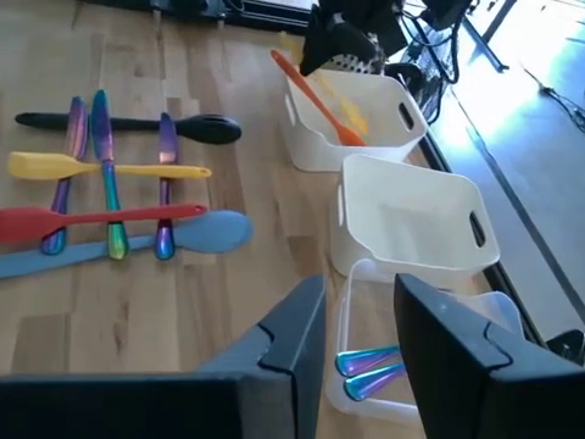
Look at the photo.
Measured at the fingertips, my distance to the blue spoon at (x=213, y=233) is 375 mm.
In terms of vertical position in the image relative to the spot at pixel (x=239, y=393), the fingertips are further up.
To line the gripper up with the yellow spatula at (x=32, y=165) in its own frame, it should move 322 mm to the left and 36 mm down.
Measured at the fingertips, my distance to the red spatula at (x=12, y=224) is 407 mm.
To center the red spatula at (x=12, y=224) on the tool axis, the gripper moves 311 mm to the left and 80 mm down.
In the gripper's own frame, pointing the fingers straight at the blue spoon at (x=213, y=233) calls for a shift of 143 mm to the left and 120 mm down.
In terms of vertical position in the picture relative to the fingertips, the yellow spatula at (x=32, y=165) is further up.
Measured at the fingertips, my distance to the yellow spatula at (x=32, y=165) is 447 mm.
